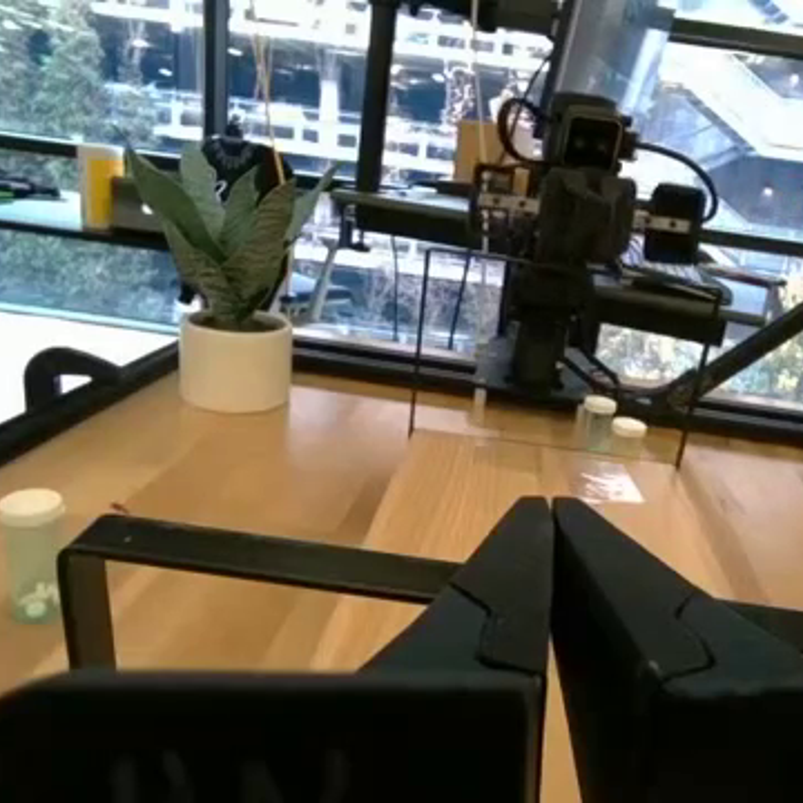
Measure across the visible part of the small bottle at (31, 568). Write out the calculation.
Physical size ≈ 6.6 cm
Edge pixels: (31, 489), (31, 621)
Size in the image = 621 - 489 = 132 px
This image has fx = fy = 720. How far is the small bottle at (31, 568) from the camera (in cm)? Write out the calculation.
Depth = focal length · physical size / size in the image = 720 · 6.6 / 132 = 36.0 cm
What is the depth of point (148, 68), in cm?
208.5
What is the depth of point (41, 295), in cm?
223.2
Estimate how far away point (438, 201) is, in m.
0.624
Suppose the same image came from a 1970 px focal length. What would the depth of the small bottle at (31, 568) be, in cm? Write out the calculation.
Depth = focal length · physical size / size in the image = 1970 · 6.6 / 132 = 98.5 cm
